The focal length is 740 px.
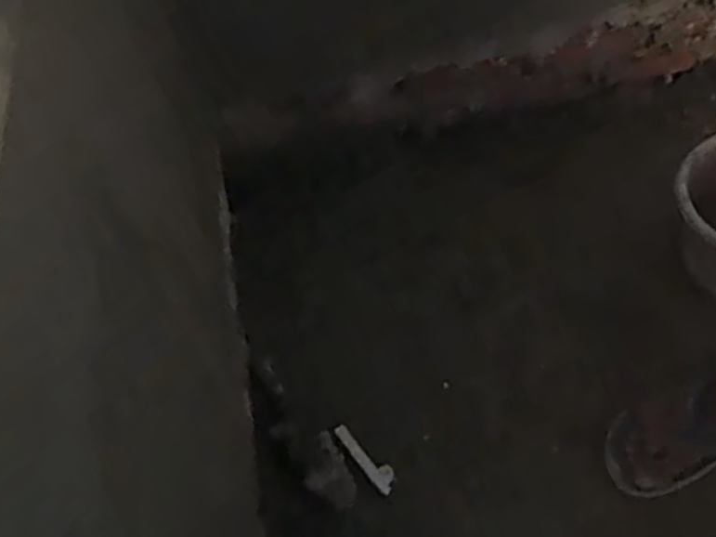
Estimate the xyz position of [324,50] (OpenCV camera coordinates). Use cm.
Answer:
(-4.9, -31.9, 108.0)

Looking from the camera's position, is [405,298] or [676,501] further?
[405,298]

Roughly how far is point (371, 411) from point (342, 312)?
0.17 metres

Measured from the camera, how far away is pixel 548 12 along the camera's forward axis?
3.525ft

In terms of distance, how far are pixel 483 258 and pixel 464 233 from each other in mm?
53

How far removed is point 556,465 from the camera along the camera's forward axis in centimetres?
94.5

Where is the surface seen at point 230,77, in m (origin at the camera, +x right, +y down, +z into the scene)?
(-0.181, -0.272, 1.055)

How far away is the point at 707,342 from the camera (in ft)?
3.44

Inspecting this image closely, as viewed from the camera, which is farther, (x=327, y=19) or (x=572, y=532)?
(x=327, y=19)

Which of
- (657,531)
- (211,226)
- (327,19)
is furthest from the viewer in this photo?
(327,19)

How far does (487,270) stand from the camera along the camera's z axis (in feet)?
3.72

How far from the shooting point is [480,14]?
107.8 centimetres

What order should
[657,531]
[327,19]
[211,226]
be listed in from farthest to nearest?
[327,19], [211,226], [657,531]

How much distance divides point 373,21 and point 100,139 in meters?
0.42

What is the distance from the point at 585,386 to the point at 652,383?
9.2 cm

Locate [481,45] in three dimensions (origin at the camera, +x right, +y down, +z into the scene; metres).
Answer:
(0.186, -0.334, 1.100)

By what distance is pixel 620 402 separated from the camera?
1.00m

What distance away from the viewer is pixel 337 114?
1144 mm

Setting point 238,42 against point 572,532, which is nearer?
point 572,532

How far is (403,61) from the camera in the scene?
1109 mm

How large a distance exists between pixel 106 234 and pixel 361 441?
420 mm

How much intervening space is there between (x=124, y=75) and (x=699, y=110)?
0.91 metres

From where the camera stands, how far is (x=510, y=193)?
1199 millimetres
